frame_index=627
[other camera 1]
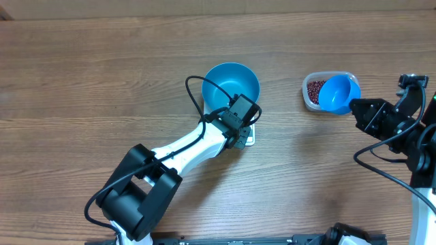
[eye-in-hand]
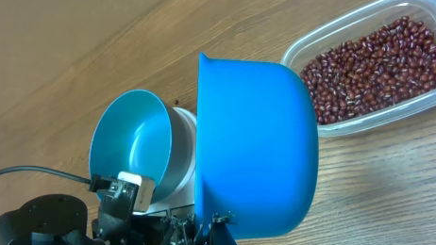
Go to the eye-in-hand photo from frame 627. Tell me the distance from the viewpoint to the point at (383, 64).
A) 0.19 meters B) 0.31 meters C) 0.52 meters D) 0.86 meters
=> B
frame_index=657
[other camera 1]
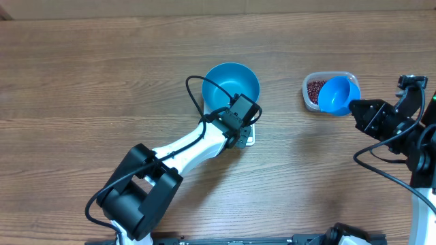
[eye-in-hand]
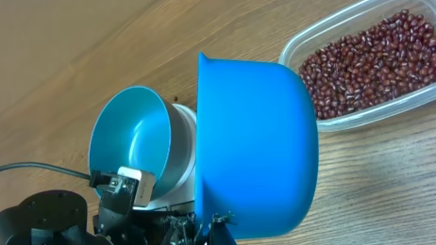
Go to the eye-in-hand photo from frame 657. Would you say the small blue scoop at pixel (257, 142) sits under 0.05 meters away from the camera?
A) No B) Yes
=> A
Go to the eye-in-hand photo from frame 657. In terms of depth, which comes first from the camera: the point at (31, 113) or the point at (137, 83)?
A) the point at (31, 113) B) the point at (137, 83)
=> B
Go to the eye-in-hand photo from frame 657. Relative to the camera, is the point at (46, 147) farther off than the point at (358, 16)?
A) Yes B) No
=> A
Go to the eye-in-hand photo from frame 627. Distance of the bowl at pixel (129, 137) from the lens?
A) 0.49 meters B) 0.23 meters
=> A
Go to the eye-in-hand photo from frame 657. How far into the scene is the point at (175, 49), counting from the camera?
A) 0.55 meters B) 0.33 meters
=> A
